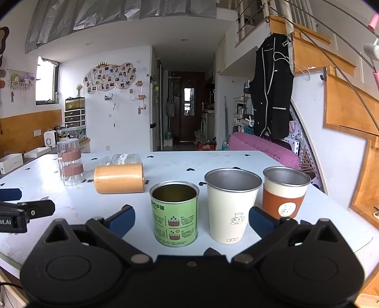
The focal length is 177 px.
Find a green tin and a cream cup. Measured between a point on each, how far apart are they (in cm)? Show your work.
Green tin: pixel (174, 213), depth ~ 22.7 cm
Cream cup: pixel (231, 205), depth ~ 21.8 cm
Difference across the image ~ 7.4 cm
Depth difference = 22.7 - 21.8 = 0.9 cm
Distance = sqrt(difference across the image**2 + depth difference**2) = sqrt(7.4**2 + 0.9**2) = 7.5 cm
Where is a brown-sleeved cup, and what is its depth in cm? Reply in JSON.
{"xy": [284, 192], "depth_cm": 22.8}
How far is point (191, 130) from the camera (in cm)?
461.5
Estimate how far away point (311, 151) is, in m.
0.671
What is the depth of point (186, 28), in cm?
162.1
